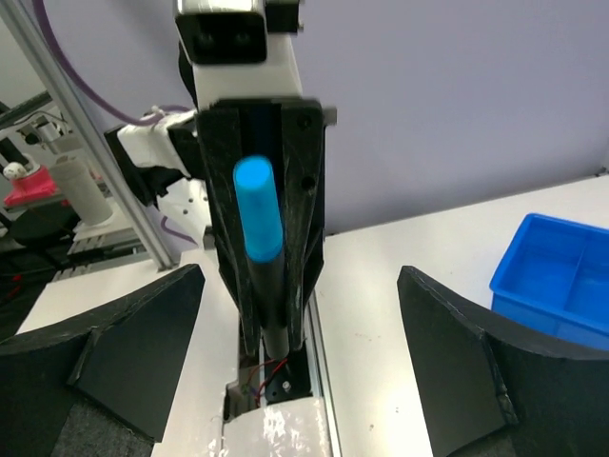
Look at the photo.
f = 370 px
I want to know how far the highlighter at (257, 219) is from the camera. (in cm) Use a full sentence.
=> The distance from the camera to the highlighter at (257, 219) comes out to 14.2 centimeters.
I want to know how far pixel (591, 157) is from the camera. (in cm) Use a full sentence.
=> The distance from the camera to pixel (591, 157) comes out to 82.9 centimeters.
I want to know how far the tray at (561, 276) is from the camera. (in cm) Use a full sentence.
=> The distance from the camera to the tray at (561, 276) comes out to 60.8 centimeters.
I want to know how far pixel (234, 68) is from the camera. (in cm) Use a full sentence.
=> The distance from the camera to pixel (234, 68) comes out to 20.0 centimeters.
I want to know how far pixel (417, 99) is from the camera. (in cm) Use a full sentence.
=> The distance from the camera to pixel (417, 99) comes out to 69.9 centimeters.
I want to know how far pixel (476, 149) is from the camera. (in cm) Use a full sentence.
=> The distance from the camera to pixel (476, 149) comes out to 77.9 centimeters.
